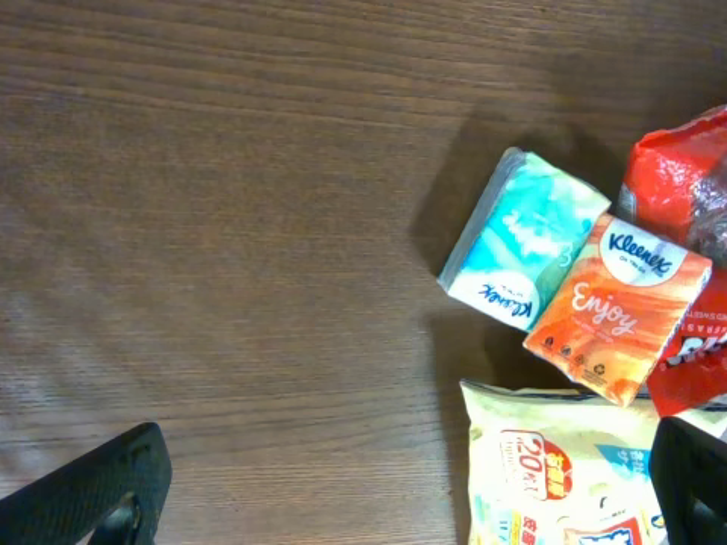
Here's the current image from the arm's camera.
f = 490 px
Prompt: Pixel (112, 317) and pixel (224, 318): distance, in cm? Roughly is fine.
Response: About 5 cm.

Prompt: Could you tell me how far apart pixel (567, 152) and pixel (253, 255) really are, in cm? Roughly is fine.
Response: About 16 cm.

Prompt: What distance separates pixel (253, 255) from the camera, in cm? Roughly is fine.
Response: About 24 cm.

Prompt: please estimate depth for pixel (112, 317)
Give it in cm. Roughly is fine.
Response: About 24 cm.

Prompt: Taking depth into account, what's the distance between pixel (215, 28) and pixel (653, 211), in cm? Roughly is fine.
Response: About 21 cm.

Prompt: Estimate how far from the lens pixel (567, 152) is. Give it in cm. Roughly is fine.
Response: About 24 cm.

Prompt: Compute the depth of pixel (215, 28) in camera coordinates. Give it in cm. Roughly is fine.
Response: About 22 cm.

